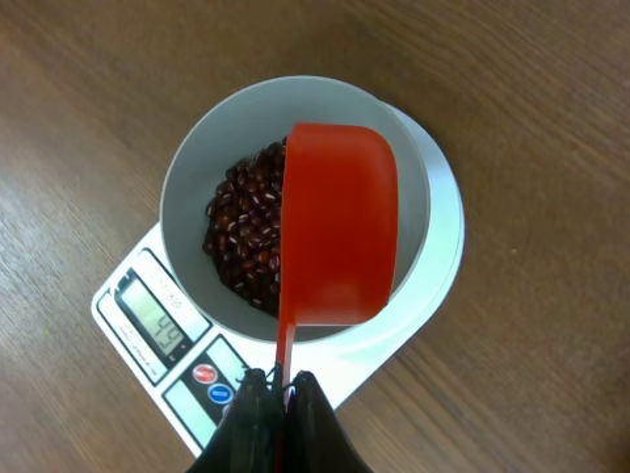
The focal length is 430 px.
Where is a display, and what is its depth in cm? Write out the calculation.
Position in the image: (167, 335)
Opposite edges: (128, 284), (175, 346)
Apparent span = sqrt((175 - 128)**2 + (346 - 284)**2) = 78 px
Physical span ~ 5.0 cm
Depth = focal length * physical span / apparent span = 430 * 5.0 / 78 = 27.6 cm
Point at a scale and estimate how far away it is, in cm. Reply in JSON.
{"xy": [188, 356], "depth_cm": 25.3}
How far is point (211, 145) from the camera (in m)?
0.212
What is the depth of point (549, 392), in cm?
22.5
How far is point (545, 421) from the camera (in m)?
0.223
